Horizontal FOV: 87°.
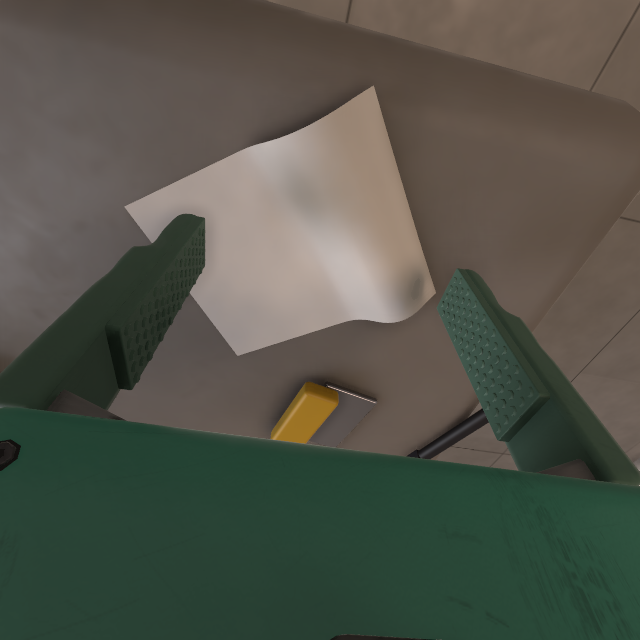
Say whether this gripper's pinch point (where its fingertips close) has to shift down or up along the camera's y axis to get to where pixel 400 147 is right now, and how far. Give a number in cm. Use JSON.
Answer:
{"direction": "up", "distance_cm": 4.8}

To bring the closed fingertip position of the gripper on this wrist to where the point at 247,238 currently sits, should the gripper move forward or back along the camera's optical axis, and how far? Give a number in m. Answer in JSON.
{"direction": "forward", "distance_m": 0.018}

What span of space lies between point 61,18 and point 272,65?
7.3cm

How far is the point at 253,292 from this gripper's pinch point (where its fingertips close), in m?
0.055

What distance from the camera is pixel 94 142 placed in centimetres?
13.9

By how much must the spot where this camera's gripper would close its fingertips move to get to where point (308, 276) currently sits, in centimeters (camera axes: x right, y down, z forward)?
(-1.1, 0.0, 3.1)

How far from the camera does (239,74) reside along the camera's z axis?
0.411 ft

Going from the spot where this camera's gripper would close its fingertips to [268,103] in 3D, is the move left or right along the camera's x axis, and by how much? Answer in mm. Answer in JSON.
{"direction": "left", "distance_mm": 24}

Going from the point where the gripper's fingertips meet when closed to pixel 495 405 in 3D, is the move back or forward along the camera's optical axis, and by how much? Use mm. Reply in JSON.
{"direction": "back", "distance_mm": 39}

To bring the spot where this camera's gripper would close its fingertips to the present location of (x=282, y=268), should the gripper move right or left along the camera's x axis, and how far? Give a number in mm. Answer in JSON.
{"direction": "left", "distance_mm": 24}

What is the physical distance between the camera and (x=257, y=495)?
0.137 feet

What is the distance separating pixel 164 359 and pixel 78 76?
145 millimetres

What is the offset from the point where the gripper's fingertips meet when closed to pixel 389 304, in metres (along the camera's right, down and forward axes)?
(0.030, 0.015, 0.024)

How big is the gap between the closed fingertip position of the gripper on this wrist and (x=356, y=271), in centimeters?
2.0

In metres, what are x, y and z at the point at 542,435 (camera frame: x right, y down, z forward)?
(0.059, 0.031, 0.090)

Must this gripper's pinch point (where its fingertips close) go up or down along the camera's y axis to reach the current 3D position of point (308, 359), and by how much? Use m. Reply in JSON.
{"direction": "down", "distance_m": 0.047}

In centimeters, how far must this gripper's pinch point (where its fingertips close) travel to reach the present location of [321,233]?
1.9

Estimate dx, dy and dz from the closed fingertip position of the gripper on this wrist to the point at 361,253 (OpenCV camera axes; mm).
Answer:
(14, -7, 6)

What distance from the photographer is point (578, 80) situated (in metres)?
0.730

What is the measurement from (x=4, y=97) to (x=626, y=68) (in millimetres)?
1068
